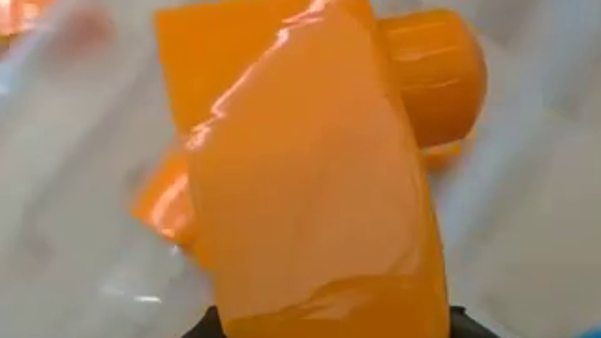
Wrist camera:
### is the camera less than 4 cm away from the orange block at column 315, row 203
Nope

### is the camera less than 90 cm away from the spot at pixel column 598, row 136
Yep

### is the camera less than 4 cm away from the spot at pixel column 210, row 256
Nope

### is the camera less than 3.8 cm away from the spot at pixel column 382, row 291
Nope

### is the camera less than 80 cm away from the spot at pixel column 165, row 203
Yep

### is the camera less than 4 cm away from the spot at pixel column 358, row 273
Nope

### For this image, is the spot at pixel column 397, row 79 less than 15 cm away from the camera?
Yep

